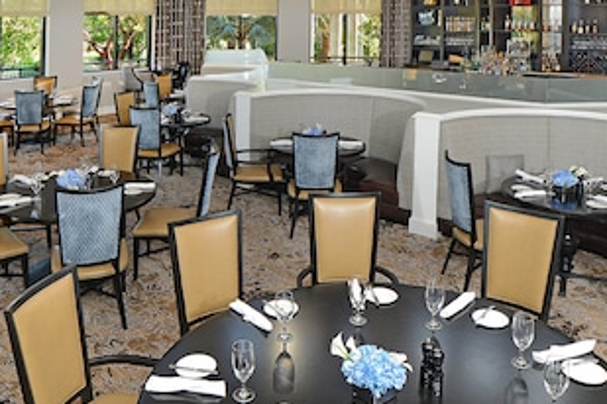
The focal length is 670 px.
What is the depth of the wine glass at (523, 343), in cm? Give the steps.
Edge pixels: (524, 312), (521, 369)
True size ≈ 21.1 cm
Apparent size = √((524 - 521)² + (369 - 312)²) = 57 px
Distance = focal length · true size / apparent size = 670 · 21.1 / 57 = 248.0 cm
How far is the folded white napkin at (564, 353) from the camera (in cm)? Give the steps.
Edge pixels: (531, 358), (595, 346)
True size ≈ 24.8 cm
Apparent size = √((595 - 531)² + (358 - 346)²) = 65 px
Distance = focal length · true size / apparent size = 670 · 24.8 / 65 = 255.6 cm
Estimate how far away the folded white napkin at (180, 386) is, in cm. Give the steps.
Edge pixels: (144, 383), (226, 388)
True size ≈ 28.1 cm
Apparent size = √((226 - 144)² + (388 - 383)²) = 82 px
Distance = focal length · true size / apparent size = 670 · 28.1 / 82 = 229.6 cm
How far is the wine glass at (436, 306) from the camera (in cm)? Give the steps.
Edge pixels: (435, 276), (435, 332)
True size ≈ 23.0 cm
Apparent size = 332 - 276 = 56 px
Distance = focal length · true size / apparent size = 670 · 23.0 / 56 = 275.2 cm
